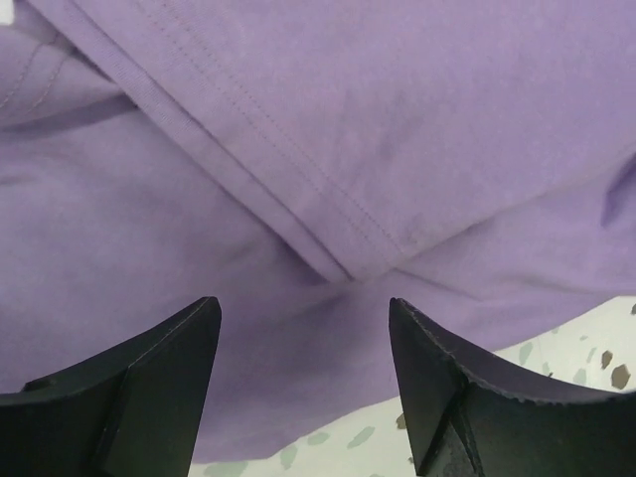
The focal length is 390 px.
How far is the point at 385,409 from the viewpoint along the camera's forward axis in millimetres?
205

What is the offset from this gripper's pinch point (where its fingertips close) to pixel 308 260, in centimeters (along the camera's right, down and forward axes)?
(0.1, -1.6, 1.9)

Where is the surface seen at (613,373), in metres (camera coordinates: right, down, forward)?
(0.185, 0.084, 0.246)

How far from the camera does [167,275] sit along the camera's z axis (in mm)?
161

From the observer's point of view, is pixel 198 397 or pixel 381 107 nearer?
pixel 198 397

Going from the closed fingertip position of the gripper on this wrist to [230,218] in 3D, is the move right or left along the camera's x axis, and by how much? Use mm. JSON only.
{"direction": "left", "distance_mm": 31}

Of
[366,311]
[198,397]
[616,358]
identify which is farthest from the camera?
[616,358]

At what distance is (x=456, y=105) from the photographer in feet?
0.52

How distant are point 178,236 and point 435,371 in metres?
0.11

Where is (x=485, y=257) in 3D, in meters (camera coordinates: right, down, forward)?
(0.076, 0.008, 0.183)

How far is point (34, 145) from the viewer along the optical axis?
139 millimetres

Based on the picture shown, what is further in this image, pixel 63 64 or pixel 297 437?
pixel 297 437

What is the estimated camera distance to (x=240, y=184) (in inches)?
6.07

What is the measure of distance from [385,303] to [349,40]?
0.385 ft

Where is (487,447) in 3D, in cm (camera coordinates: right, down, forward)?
(2.7, 3.4, 6.4)

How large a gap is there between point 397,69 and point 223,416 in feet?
0.56

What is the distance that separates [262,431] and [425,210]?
5.15 inches

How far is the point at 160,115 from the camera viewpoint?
5.47 inches

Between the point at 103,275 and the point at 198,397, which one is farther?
the point at 103,275

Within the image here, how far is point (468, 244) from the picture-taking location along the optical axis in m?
0.18

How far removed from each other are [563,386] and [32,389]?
96mm

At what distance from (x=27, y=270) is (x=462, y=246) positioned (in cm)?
18.2

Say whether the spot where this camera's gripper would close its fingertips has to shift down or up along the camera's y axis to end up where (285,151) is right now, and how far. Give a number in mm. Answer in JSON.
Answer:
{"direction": "up", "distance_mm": 59}

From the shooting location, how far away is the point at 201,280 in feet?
0.54

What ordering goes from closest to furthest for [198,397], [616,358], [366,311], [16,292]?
[198,397], [16,292], [366,311], [616,358]

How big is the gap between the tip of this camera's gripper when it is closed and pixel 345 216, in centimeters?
4.1

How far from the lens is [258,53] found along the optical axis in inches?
5.57
